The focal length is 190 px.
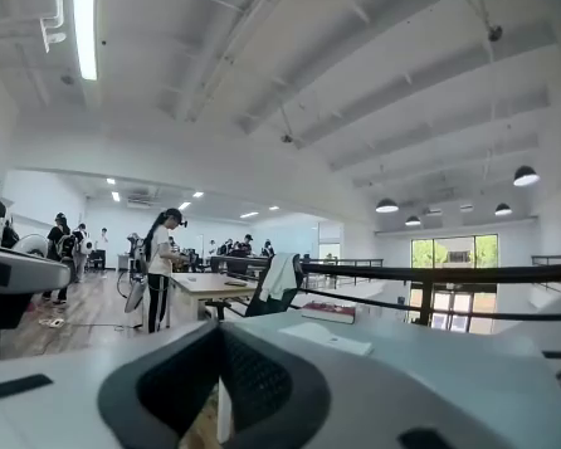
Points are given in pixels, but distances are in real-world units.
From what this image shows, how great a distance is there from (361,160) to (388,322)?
187.38 inches

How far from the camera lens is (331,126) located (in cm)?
385.5

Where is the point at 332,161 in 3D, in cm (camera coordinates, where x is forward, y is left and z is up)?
(541.6, -152.0, 176.3)

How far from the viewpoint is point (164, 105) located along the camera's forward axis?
2.49m

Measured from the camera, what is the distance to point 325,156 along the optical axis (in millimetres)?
5151

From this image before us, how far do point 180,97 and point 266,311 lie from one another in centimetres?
319.1

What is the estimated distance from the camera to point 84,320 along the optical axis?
1.46 metres

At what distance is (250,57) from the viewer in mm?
2109

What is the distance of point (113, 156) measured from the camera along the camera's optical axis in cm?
204.2

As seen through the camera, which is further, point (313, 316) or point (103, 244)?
point (103, 244)

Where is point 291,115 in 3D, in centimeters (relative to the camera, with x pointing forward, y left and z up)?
(354.6, -29.2, 214.1)

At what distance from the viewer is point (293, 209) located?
464.4 centimetres

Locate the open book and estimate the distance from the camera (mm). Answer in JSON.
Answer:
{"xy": [325, 337], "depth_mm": 691}

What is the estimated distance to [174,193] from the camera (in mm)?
4738

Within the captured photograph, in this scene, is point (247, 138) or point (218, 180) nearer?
point (218, 180)

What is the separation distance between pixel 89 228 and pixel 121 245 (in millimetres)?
1128

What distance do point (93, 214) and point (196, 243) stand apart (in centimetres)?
335.4

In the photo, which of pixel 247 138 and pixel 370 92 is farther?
pixel 247 138
